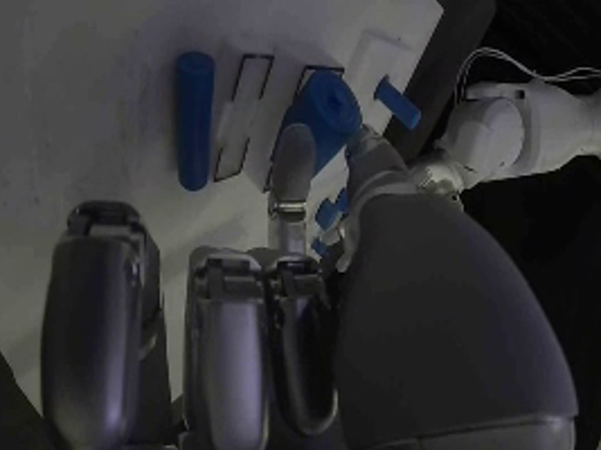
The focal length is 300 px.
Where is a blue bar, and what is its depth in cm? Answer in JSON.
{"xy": [196, 120], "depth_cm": 11.0}
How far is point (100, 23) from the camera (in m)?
0.069
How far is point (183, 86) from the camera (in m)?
0.101
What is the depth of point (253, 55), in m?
0.116
